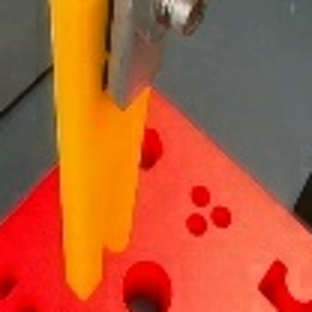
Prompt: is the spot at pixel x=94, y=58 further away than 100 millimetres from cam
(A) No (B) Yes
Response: B

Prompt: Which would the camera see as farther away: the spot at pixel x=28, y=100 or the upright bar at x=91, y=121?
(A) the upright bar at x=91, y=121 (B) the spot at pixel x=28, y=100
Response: B

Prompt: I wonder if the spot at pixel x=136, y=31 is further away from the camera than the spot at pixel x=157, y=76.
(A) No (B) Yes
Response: A

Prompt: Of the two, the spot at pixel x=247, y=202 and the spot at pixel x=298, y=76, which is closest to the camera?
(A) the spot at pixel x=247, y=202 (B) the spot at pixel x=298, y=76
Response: A

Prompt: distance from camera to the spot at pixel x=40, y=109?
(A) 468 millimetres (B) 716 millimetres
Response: A

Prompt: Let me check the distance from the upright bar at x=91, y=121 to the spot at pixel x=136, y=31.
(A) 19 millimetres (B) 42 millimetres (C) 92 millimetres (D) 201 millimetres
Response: B

